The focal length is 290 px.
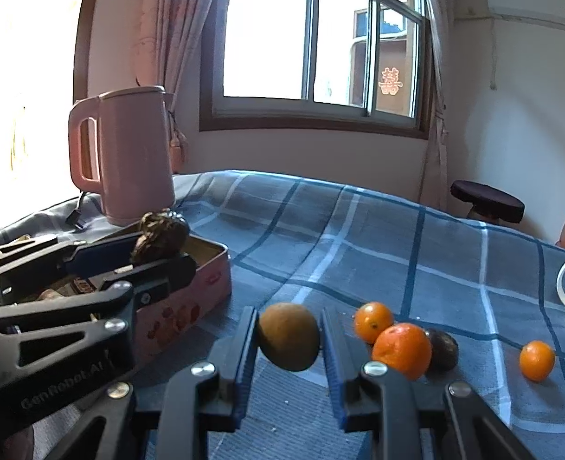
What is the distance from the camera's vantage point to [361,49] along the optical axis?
1.586 meters

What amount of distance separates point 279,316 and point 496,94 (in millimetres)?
2688

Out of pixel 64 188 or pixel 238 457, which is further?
pixel 64 188

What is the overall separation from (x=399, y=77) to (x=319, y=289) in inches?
88.39

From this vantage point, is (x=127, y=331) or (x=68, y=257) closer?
(x=127, y=331)

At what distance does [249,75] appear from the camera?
128.3cm

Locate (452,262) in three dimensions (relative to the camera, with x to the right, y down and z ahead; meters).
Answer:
(0.229, 0.042, 0.331)

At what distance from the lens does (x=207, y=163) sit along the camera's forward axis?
4.056ft

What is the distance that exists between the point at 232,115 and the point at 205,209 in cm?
90.6

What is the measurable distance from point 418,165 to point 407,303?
2.234 m

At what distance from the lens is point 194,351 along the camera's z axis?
8.20 inches

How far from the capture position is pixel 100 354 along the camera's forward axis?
2.71 inches

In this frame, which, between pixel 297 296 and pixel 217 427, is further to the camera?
pixel 297 296

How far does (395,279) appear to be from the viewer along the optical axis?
31.5 centimetres

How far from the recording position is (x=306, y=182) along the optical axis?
474mm

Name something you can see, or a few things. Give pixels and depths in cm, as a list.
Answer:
- tin (183, 302): 22.3 cm
- dark fruit (443, 348): 18.4 cm
- brown-green kiwi-like fruit (288, 337): 10.0 cm

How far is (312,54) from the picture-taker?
1370 mm

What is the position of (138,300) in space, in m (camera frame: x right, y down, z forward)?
(-0.063, 0.030, 0.110)
